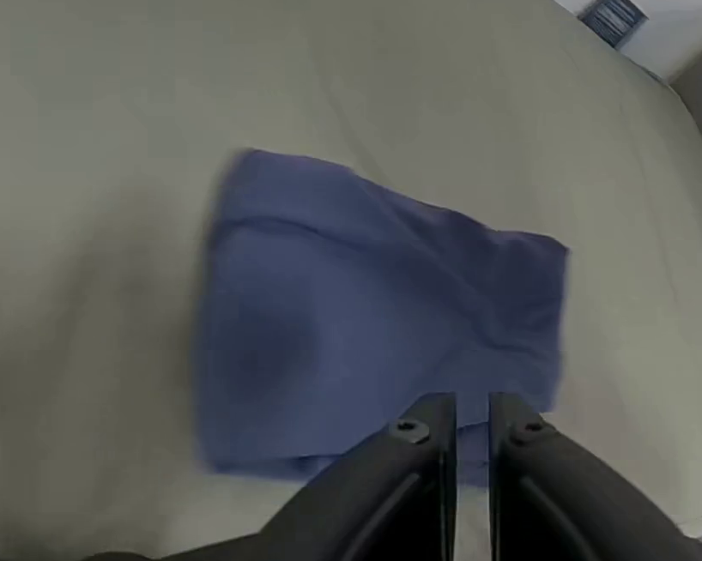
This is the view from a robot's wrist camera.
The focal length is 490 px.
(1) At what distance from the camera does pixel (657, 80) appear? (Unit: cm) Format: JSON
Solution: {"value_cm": 113}
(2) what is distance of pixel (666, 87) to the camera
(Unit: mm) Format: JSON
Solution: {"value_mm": 1125}
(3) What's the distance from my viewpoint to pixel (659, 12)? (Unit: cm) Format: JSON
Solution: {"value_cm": 106}
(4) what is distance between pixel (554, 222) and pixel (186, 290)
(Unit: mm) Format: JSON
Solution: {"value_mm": 375}
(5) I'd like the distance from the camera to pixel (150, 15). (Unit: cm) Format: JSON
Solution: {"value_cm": 33}
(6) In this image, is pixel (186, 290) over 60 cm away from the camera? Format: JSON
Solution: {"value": false}
